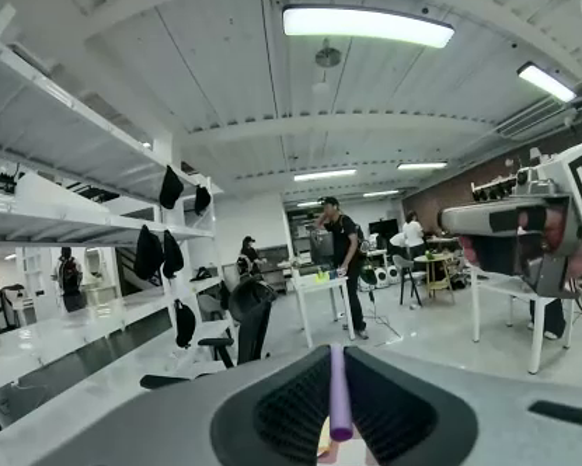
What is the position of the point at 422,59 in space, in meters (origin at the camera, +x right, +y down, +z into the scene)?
(1.215, -1.776, 1.526)

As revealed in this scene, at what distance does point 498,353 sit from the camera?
1.100 m

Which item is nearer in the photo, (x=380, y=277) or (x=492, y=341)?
(x=492, y=341)

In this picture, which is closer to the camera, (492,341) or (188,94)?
(492,341)

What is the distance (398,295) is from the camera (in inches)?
126.98

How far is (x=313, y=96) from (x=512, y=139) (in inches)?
162.81

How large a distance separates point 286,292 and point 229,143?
344.8 cm

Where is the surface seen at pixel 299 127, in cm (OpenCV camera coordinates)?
(7.6, -136.7, 260.6)

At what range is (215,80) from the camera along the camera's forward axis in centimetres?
182.2

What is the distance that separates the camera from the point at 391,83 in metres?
1.954

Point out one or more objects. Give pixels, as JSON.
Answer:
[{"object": "straw", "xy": [338, 392]}]

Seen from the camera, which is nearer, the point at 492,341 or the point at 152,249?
the point at 152,249

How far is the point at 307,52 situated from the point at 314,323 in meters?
3.163

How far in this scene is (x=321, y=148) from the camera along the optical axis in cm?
354.9

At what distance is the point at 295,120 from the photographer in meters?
2.589

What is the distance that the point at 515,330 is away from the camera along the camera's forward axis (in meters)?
1.237

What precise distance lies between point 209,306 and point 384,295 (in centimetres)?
283.7

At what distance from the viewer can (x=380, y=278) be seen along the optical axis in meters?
4.094
